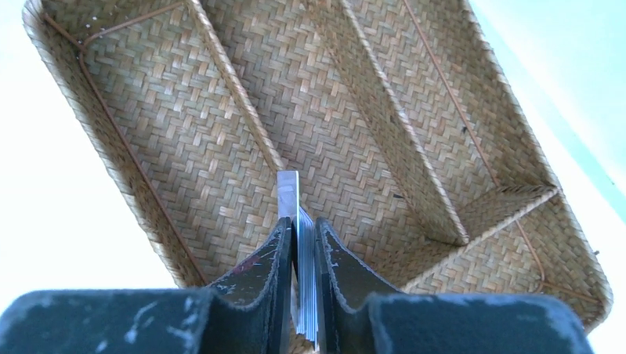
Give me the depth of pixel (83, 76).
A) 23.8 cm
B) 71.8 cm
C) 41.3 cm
A) 23.8 cm
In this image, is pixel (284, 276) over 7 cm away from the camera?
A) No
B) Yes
B) Yes
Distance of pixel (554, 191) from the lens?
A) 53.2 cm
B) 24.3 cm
B) 24.3 cm
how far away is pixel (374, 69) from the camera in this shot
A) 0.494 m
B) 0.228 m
B) 0.228 m
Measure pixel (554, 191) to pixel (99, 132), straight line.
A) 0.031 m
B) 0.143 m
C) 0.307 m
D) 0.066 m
C) 0.307 m
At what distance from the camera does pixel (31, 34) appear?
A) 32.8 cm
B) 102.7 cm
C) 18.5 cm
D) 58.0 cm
C) 18.5 cm
